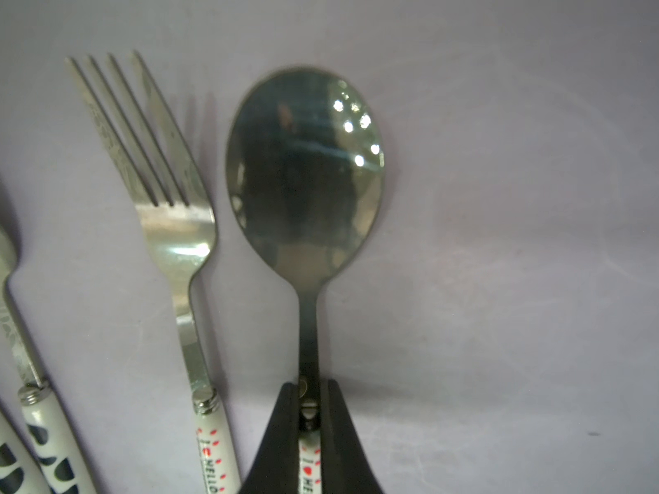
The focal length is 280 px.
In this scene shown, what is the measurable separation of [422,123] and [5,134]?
114 mm

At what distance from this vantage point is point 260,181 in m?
0.070

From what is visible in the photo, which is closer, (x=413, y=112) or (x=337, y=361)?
(x=413, y=112)

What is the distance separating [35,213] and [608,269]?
16.3cm

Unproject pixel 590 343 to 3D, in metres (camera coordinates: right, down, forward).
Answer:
(0.072, 0.025, 0.083)

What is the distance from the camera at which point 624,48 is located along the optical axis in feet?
0.194

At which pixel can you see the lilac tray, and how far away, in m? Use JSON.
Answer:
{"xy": [517, 214], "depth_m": 0.072}

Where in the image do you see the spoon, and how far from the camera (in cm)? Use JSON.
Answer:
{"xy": [303, 171], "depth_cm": 6.8}

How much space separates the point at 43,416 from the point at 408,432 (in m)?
0.142

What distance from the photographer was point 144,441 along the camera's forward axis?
11.4cm

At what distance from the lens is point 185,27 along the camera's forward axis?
6.1cm

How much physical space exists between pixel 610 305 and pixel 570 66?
2.27 inches

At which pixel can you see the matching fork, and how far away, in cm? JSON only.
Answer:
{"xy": [175, 222], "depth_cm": 7.7}

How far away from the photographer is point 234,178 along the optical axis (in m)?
0.070

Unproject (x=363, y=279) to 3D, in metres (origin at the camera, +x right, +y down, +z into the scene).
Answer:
(0.010, 0.009, 0.081)

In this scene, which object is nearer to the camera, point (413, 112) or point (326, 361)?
point (413, 112)

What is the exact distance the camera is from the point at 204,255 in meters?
0.080

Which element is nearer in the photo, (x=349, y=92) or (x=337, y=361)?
(x=349, y=92)

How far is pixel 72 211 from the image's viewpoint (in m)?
0.079

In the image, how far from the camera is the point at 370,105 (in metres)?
0.065
